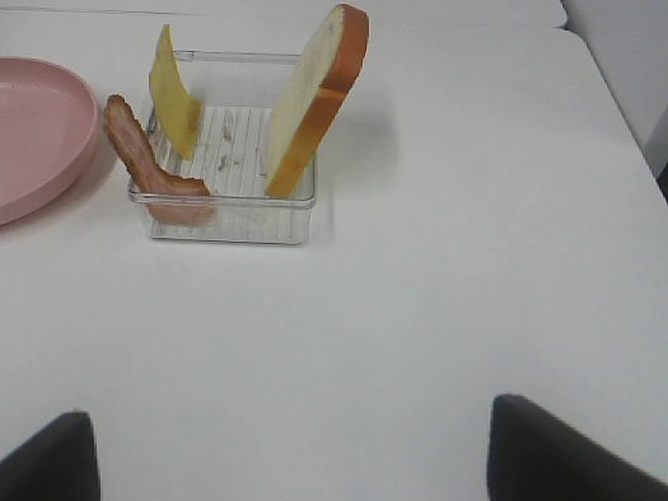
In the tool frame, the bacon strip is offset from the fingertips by 102 mm to the left, 14 mm up and 347 mm forward.
